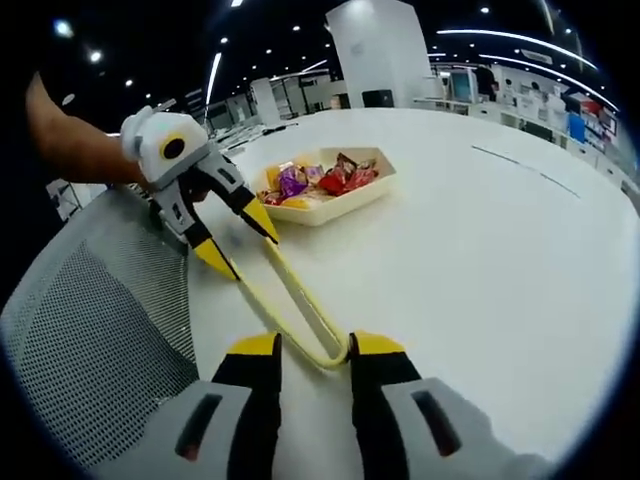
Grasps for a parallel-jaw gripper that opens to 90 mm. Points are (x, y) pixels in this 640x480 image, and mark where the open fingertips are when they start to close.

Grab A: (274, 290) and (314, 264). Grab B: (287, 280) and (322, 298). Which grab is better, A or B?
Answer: A

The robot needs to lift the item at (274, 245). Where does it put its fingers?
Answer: [[276, 280], [307, 264]]

